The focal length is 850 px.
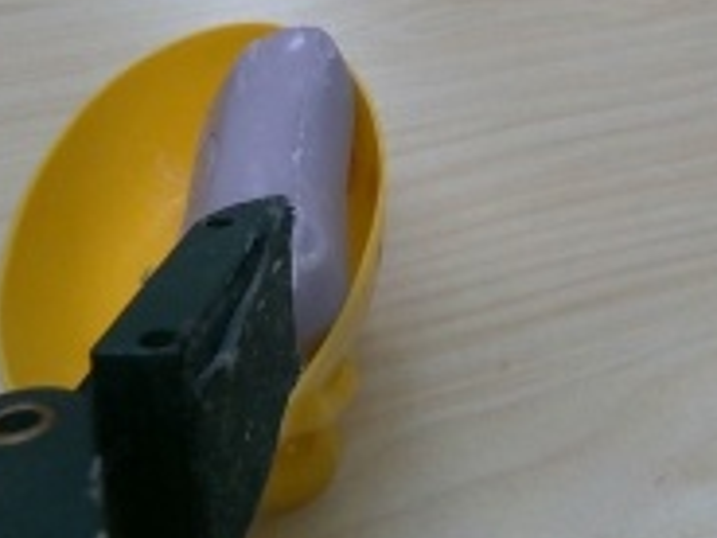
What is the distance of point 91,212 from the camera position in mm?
197

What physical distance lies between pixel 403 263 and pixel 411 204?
0.073 ft

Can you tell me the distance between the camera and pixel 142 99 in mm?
209

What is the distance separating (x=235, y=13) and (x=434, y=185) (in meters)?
0.119

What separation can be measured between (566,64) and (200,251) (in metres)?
0.231

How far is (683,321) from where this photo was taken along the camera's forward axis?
0.216 meters

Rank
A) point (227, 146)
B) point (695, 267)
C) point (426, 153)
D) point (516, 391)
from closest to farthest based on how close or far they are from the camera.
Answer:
point (227, 146) → point (516, 391) → point (695, 267) → point (426, 153)

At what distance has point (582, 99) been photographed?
27.7 cm

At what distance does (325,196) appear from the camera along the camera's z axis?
16.5 cm

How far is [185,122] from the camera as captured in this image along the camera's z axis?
0.710 ft

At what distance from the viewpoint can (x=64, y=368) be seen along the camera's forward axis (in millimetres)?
177

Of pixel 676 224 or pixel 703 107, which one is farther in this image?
pixel 703 107

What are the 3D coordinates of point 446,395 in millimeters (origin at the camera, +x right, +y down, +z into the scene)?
(22, 30, 207)

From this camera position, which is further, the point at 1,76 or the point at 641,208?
the point at 1,76

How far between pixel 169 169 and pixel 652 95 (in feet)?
0.534

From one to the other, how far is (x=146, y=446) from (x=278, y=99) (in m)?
0.114

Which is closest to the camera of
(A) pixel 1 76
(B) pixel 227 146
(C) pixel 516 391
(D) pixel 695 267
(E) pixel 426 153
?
(B) pixel 227 146

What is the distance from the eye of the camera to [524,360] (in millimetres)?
212

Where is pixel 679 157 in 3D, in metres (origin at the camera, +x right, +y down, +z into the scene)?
(0.101, -0.035, 0.256)

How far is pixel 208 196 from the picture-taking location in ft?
0.549

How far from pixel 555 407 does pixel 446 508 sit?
36 millimetres

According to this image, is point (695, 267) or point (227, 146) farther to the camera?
point (695, 267)

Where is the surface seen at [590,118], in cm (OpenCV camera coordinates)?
(7.7, -4.9, 27.0)
